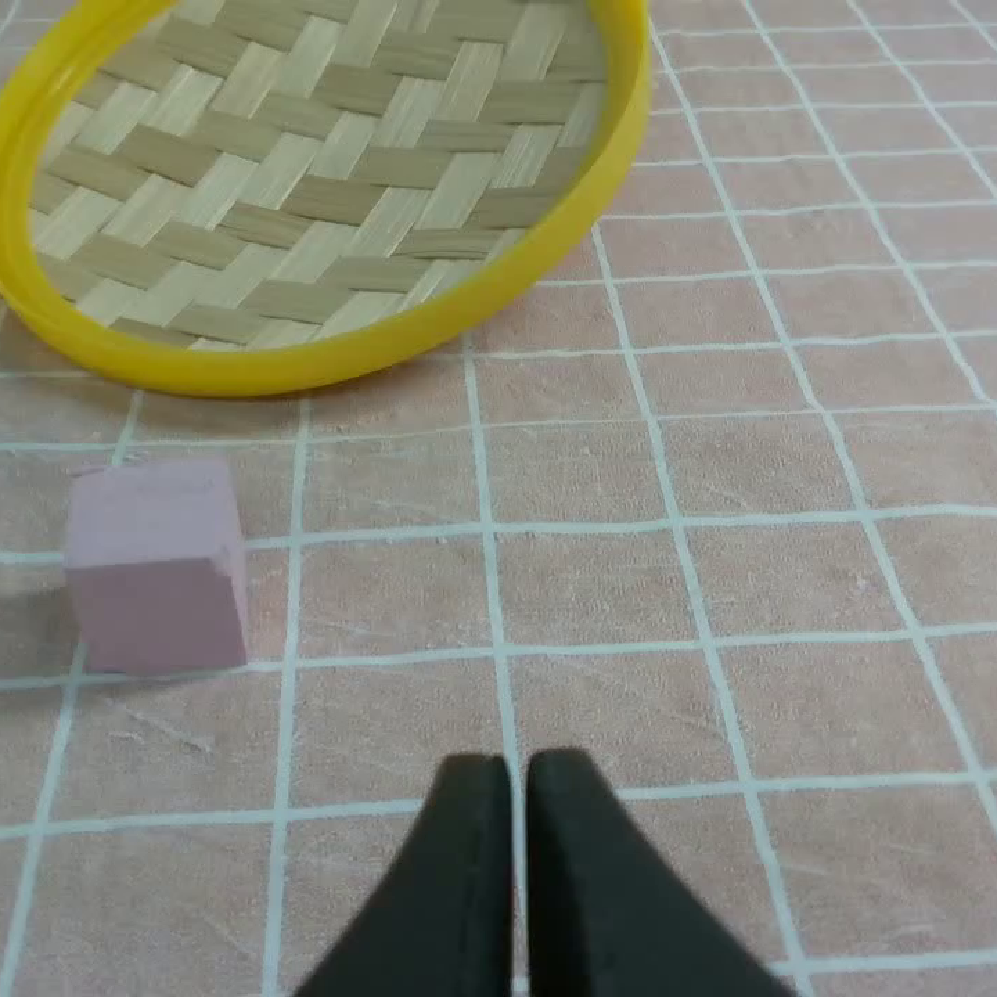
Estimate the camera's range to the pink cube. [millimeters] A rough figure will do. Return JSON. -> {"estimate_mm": 265}
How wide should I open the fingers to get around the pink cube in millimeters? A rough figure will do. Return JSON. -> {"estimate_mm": 37}
